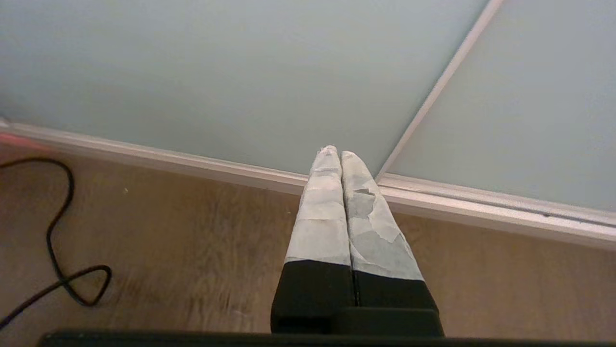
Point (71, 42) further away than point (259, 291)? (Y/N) N
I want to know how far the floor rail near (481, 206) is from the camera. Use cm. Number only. 72.2
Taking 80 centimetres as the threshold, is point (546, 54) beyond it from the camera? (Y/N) N
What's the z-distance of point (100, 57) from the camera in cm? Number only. 48.0
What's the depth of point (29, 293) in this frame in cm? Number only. 63.8
